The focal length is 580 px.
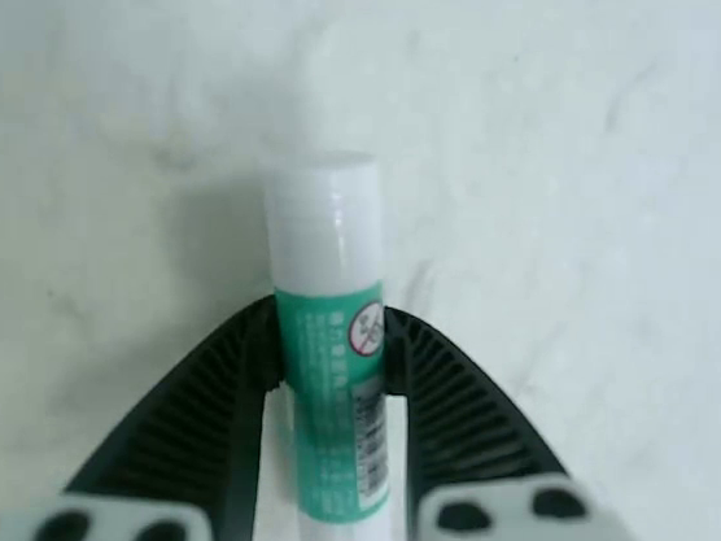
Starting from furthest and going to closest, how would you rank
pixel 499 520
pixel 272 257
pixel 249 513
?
pixel 272 257
pixel 249 513
pixel 499 520

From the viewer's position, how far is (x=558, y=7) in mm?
145

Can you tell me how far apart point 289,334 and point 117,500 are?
47 mm

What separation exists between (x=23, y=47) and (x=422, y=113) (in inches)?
3.49

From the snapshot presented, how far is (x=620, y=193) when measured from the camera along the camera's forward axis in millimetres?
150

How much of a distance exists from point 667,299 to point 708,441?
0.041 meters

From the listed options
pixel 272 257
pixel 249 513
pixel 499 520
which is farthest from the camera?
pixel 272 257

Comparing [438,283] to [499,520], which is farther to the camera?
[438,283]

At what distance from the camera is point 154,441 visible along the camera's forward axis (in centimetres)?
9.3

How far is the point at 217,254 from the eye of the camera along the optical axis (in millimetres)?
134

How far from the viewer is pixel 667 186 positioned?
15.2 centimetres

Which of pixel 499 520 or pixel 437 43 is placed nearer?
pixel 499 520

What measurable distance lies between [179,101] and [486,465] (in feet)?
0.326

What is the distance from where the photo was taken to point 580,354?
0.151 metres

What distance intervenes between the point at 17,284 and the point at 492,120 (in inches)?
4.52

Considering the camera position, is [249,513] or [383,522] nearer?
[249,513]

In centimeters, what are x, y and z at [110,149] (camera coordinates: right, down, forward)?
(-5.5, -2.7, 12.9)

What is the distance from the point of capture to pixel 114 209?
0.130 meters

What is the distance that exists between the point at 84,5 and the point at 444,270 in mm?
100

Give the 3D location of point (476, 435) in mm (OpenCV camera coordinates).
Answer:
(18, 26, 93)

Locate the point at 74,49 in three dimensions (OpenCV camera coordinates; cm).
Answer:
(-6.2, -4.8, 12.7)

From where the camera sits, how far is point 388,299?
14.2cm

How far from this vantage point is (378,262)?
0.392 ft
